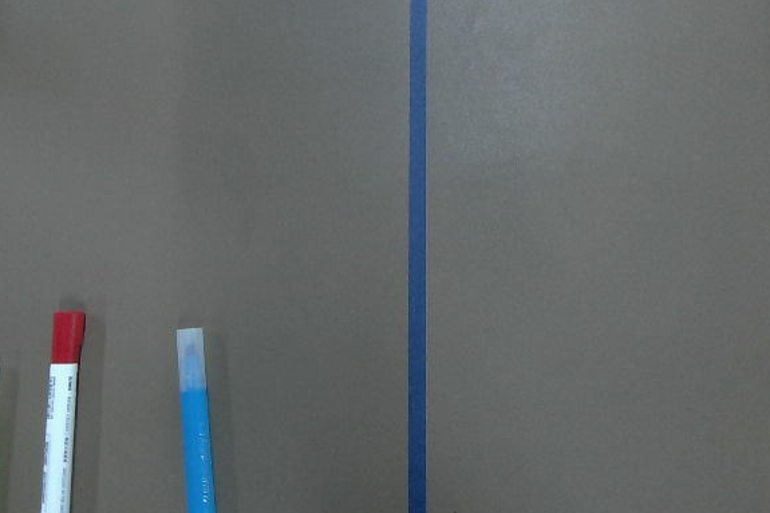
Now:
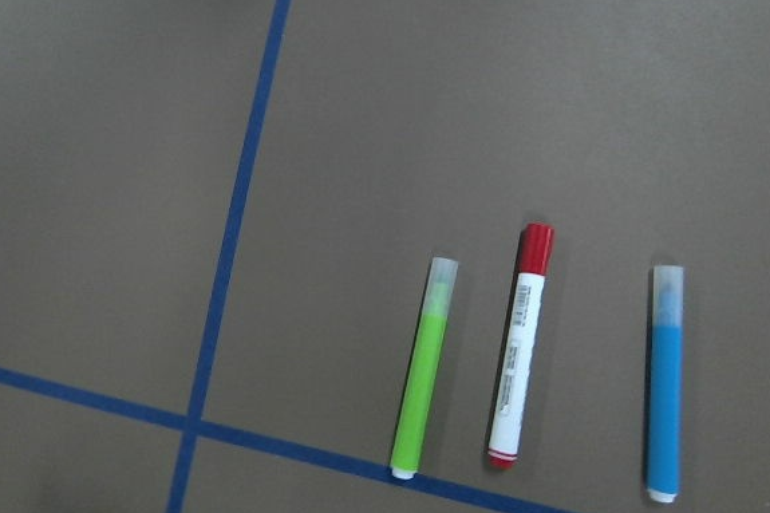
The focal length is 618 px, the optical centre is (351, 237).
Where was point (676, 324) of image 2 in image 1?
[200, 385]
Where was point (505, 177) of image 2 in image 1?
[38, 265]
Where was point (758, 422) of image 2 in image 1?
[291, 463]
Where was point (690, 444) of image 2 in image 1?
[232, 498]
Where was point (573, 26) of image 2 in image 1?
[86, 104]
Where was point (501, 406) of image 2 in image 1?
[41, 504]
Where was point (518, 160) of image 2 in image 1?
[49, 245]
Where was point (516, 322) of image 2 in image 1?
[47, 415]
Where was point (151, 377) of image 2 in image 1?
out of view
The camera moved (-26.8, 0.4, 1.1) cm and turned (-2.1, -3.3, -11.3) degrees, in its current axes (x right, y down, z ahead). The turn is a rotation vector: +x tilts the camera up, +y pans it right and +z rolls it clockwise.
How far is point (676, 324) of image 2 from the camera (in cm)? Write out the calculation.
Match in image 1: (200, 385)
Lens distortion: small
With the camera's turn undone = (200, 385) rotated by (2.1, 3.3, 11.3) degrees = (215, 331)
Shift in x = 215 − 676 = -461 px
Pixels from centre = 215 − 351 = -136 px
Depth = (focal length × move right − pixels from centre × move ahead) ÷ shift = (618 × (-26.8) − (-136) × 1.1) ÷ (-461) = (-16562.4 − (-149.6)) ÷ (-461) = -16412.8 ÷ (-461) = 35.6 cm
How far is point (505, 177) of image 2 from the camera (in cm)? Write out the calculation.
Match in image 1: (38, 265)
Lens distortion: small
With the camera's turn undone = (38, 265) rotated by (2.1, 3.3, 11.3) degrees = (84, 185)
Shift in x = 84 − 505 = -421 px
Pixels from centre = 84 − 351 = -267 px
Depth = (focal length × move right − pixels from centre × move ahead) ÷ shift = (618 × (-26.8) − (-267) × 1.1) ÷ (-421) = (-16562.4 − (-293.7)) ÷ (-421) = -16268.7 ÷ (-421) = 38.6 cm
